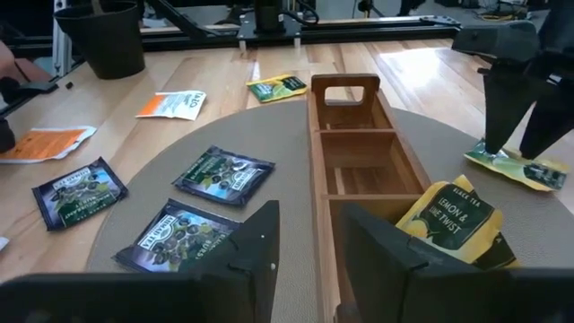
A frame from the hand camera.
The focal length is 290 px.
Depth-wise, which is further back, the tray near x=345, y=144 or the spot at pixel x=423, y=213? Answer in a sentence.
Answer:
Between the tray near x=345, y=144 and the spot at pixel x=423, y=213, the greater distance from the camera belongs to the tray near x=345, y=144.
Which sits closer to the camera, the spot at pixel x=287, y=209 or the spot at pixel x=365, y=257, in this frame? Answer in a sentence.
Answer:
Out of the spot at pixel x=287, y=209 and the spot at pixel x=365, y=257, closest to the camera is the spot at pixel x=365, y=257.
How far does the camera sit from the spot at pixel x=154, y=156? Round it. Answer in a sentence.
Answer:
Along the camera's viewing axis, the spot at pixel x=154, y=156 is 0.31 m out.
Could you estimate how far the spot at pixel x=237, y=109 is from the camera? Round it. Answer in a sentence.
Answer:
The distance between the lens and the spot at pixel x=237, y=109 is 0.38 m.
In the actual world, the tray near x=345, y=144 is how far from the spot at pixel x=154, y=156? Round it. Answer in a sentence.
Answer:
Measured in 3D, the distance from the tray near x=345, y=144 to the spot at pixel x=154, y=156 is 0.20 m.
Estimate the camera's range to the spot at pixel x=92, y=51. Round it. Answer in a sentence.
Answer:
By my estimate, the spot at pixel x=92, y=51 is 0.44 m from the camera.
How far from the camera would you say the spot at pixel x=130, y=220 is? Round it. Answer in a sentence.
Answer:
The estimated depth of the spot at pixel x=130, y=220 from the camera is 0.24 m.
